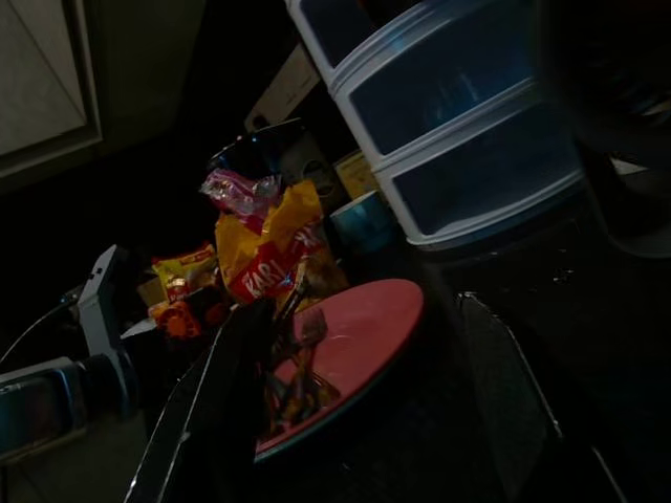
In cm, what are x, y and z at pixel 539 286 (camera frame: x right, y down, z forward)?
(13.2, 3.0, 26.8)

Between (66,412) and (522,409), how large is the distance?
308mm

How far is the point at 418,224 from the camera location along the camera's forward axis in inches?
18.99

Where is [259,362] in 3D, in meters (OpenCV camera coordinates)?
(-0.015, 0.025, 0.088)

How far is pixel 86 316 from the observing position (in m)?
0.339

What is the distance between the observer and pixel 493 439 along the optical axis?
84mm

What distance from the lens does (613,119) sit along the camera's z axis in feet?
0.671

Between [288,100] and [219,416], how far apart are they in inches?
36.76

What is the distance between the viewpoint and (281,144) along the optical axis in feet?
2.357

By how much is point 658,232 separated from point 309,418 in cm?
21.8

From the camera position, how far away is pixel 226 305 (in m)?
0.600

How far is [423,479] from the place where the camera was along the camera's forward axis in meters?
0.161

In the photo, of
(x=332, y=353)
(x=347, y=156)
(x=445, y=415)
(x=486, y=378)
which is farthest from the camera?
(x=347, y=156)

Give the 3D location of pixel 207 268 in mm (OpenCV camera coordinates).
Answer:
(-298, 67, 996)

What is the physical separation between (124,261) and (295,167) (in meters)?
0.409

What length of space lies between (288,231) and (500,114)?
0.267 m

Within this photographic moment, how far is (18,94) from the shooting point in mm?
1141

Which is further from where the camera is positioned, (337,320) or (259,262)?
(259,262)

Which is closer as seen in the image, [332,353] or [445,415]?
[445,415]

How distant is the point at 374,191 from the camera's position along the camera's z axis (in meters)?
0.676

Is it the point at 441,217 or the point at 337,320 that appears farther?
the point at 441,217

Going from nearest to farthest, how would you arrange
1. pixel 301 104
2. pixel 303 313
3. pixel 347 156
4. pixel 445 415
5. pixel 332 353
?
1. pixel 445 415
2. pixel 332 353
3. pixel 303 313
4. pixel 347 156
5. pixel 301 104

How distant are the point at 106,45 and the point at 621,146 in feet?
3.241
